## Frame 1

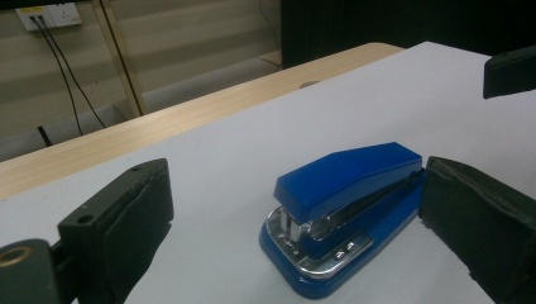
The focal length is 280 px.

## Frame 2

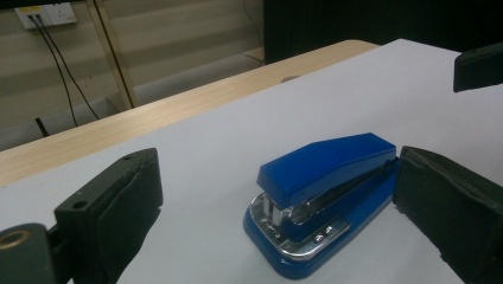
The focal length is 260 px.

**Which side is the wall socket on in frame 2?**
Left

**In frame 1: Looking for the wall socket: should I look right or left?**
Left

